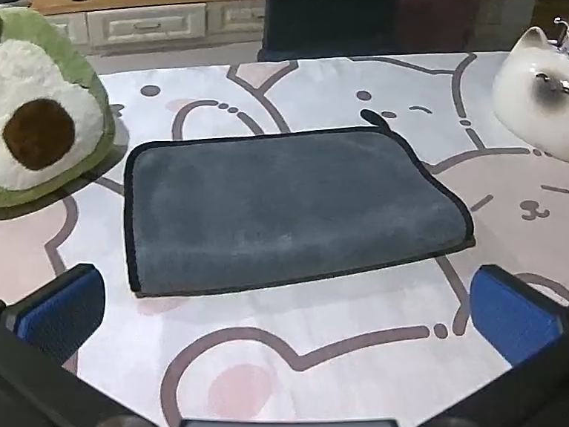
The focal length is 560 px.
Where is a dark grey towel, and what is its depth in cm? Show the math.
Pixel: (289, 204)
Edge pixels: (124, 227), (440, 182)
Span in the image = √((440 - 124)² + (227 - 182)²) = 319 px
Physical span ≈ 30.1 cm
Distance = focal length · physical span / span in the image = 560 · 30.1 / 319 = 52.8 cm
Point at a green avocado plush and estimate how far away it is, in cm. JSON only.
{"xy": [15, 111], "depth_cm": 45.4}
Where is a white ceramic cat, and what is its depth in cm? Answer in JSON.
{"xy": [560, 104], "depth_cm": 57.8}
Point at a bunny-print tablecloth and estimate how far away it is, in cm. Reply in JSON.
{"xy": [304, 349], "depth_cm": 39.8}
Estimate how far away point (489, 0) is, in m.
2.479
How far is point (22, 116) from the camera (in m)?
0.457
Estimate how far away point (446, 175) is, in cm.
57.1
